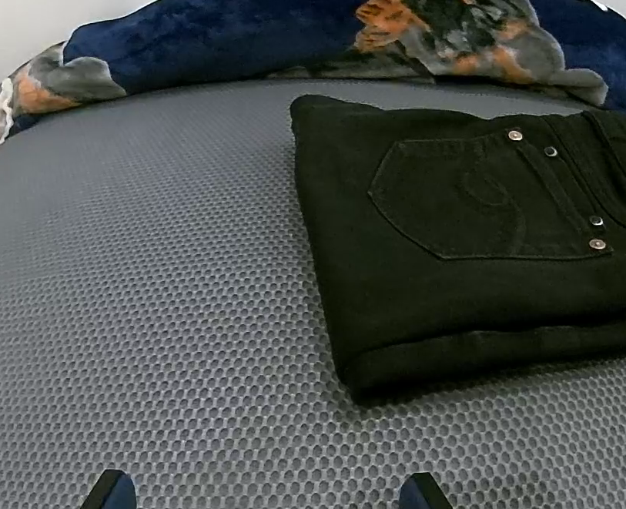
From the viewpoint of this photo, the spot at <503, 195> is 27.2 cm away.
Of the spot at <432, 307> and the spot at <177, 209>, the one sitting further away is the spot at <177, 209>.
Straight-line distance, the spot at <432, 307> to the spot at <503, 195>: 11.5 cm.
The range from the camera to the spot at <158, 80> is 47.1 cm.
